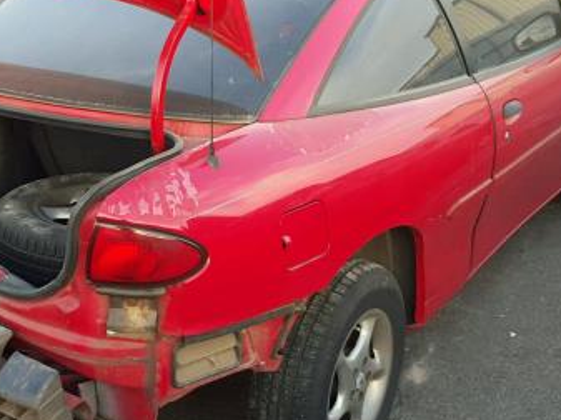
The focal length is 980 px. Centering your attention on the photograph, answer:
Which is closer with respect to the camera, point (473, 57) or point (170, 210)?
point (170, 210)

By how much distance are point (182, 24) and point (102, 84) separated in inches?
21.1

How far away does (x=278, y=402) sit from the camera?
2629 mm

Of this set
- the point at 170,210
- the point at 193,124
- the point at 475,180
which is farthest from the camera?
the point at 475,180

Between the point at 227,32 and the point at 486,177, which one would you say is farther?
the point at 486,177

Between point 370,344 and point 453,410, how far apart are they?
56 centimetres

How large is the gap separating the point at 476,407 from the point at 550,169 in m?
1.18

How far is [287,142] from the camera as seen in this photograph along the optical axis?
259 centimetres

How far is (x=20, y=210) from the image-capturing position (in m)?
2.92

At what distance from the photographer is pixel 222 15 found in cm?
247

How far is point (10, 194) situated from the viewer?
3064 millimetres

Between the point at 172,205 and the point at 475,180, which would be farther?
the point at 475,180

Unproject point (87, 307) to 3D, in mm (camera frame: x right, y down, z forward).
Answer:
(-456, 231, 2285)

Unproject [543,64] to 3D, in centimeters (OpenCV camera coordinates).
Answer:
(101, -56, 388)

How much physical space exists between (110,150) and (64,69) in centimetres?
44

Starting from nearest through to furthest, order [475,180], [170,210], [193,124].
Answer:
[170,210], [193,124], [475,180]

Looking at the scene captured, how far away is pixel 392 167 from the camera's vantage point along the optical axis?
2837mm

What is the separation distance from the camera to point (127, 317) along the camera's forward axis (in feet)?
7.50

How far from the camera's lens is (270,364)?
2.54 metres

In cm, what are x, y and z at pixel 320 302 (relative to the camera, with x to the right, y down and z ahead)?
(11, 25, 266)

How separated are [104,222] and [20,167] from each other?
1.42 metres

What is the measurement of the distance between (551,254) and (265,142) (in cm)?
243

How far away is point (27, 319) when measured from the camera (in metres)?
2.38
